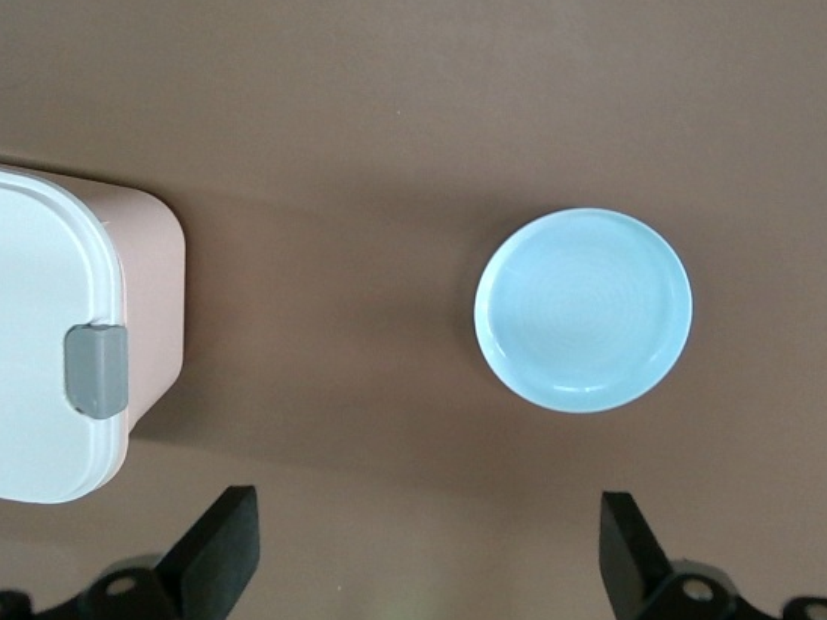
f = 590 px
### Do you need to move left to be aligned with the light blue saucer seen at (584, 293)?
no

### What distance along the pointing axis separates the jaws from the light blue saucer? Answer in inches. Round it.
14in

